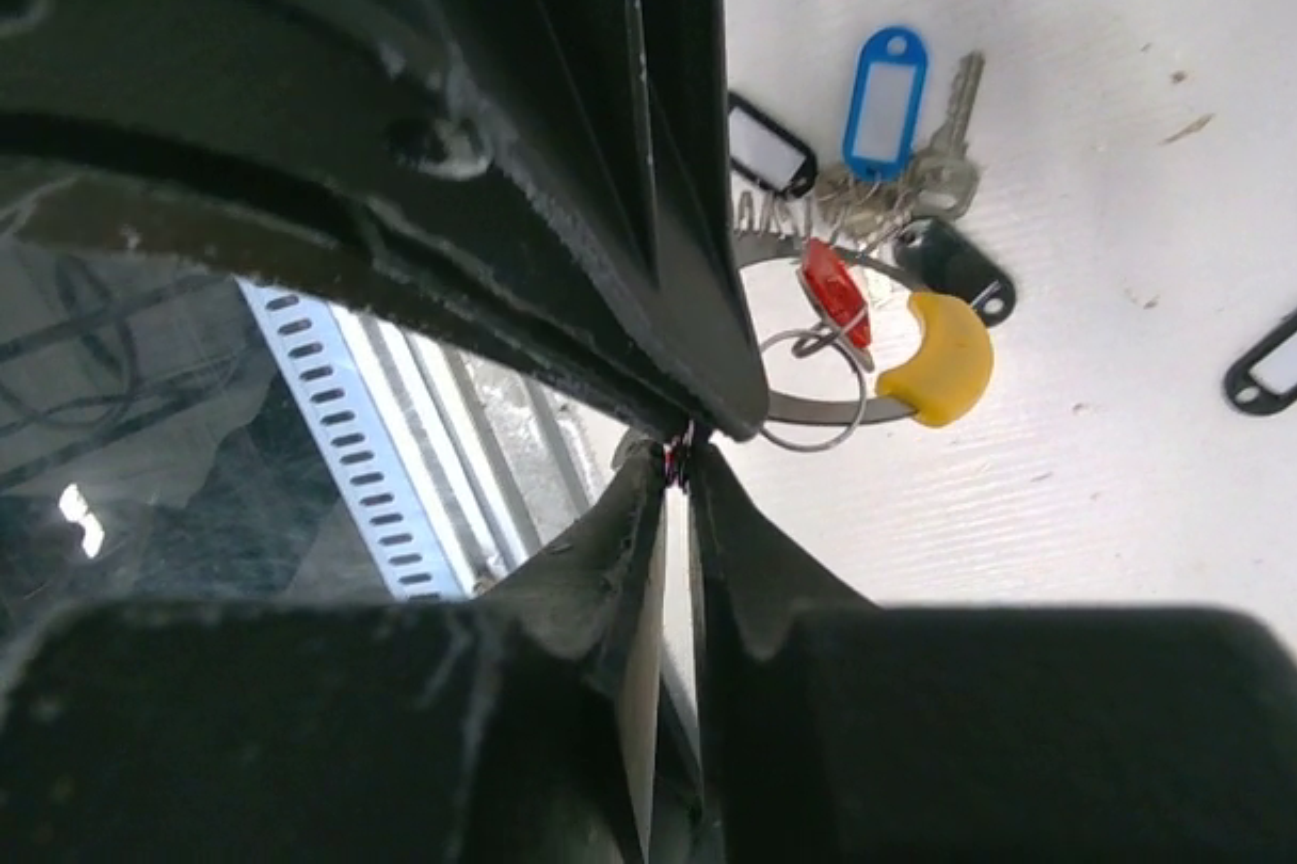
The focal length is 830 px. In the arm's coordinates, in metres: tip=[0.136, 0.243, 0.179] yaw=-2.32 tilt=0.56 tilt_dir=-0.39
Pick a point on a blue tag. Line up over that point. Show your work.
Blue tag: at (892, 62)
Spot straight below the gripper: (777, 255)
Offset right in the picture ≈ 0.033 m
Offset up in the picture ≈ 0.065 m
Picture right, in the arm's axes = (cos(yaw), sin(yaw)) = (cos(-2.32), sin(-2.32)) = (-0.681, -0.732)
Picture up, in the arm's axes = (-sin(yaw), cos(yaw)) = (0.732, -0.681)
Move = offset right · picture right + offset up · picture up = 0.033 · (-0.681, -0.732) + 0.065 · (0.732, -0.681) = (0.025, -0.068) m
New position = tip + move = (0.136, 0.243) + (0.025, -0.068) = (0.161, 0.175) m
Length of the move = √(0.025² + (-0.068)²) = 0.072 m
Already lined up (within 0.02 m)? 0.072 ≥ 0.02, so no
